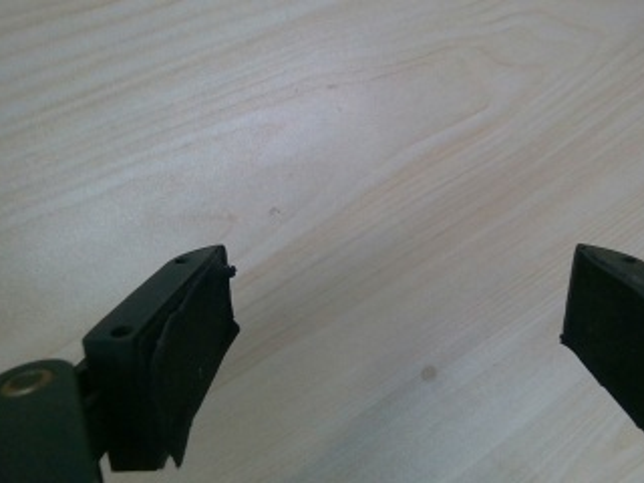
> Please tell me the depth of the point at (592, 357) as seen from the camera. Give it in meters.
0.086 meters
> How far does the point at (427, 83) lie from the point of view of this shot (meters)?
0.166 meters
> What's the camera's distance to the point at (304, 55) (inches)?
6.2 inches
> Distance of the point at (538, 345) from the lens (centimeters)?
17.5 centimeters
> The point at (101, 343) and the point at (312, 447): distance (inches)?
4.4 inches
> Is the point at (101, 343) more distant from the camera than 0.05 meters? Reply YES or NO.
YES
